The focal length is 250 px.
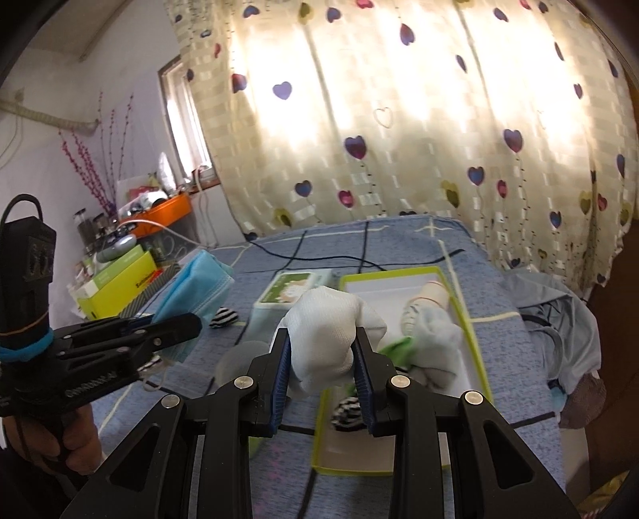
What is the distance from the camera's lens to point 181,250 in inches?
31.35

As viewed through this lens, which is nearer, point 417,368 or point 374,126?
point 417,368

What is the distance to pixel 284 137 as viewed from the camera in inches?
21.95

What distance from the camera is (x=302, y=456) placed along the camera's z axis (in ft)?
0.608

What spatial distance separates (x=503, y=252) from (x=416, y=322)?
565 millimetres

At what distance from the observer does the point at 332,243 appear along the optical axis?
0.575 m

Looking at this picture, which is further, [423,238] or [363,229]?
[363,229]

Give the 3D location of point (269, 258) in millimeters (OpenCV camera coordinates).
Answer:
(-119, -33, 590)

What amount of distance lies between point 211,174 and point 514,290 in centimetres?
101.1

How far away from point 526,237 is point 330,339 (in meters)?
0.752

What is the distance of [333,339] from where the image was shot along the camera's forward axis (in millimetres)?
96

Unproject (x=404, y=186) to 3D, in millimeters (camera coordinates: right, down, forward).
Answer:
(213, -211, 557)

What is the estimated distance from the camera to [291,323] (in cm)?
11.2

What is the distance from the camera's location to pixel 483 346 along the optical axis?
0.236 meters

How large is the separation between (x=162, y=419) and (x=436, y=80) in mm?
658

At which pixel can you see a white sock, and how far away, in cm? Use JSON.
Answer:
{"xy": [326, 337], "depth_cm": 9.7}

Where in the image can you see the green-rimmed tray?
[475, 343]

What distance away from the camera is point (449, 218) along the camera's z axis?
0.512 metres

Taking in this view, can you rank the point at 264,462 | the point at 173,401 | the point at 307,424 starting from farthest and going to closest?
the point at 307,424 → the point at 264,462 → the point at 173,401
